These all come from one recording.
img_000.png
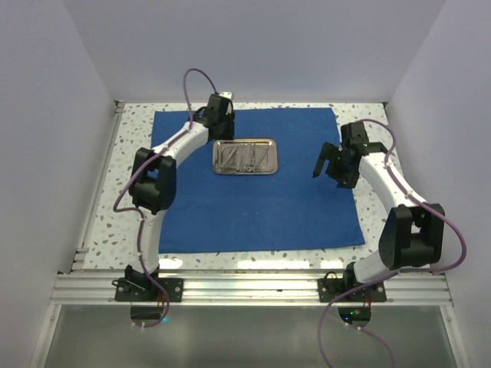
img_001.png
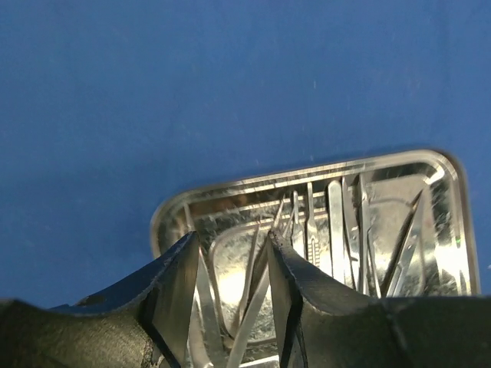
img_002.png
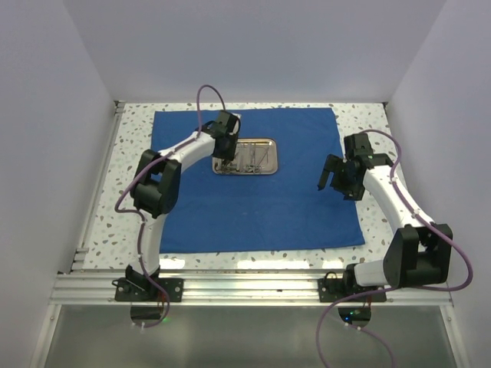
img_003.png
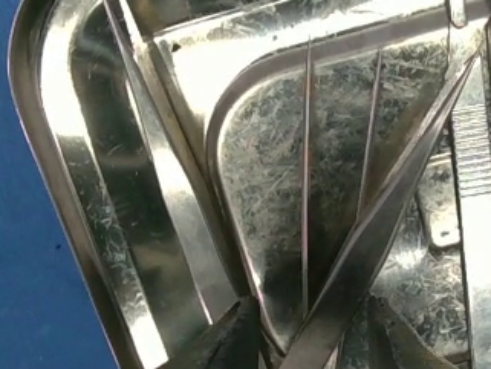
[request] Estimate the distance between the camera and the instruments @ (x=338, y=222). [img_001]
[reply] 233 mm.
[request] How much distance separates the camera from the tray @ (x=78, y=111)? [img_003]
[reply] 157 mm.
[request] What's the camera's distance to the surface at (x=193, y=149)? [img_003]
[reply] 157 mm.
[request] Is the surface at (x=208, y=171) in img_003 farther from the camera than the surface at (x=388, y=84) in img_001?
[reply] No.
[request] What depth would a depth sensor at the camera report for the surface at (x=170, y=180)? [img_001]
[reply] 215 mm.
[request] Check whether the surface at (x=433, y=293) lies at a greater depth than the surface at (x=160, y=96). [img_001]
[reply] Yes.
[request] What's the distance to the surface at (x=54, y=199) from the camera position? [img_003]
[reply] 160 mm.
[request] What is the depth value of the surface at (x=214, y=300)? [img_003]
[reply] 163 mm.
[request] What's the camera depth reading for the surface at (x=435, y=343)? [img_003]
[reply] 157 mm.
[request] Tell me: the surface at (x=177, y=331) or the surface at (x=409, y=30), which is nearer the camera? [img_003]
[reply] The surface at (x=409, y=30).
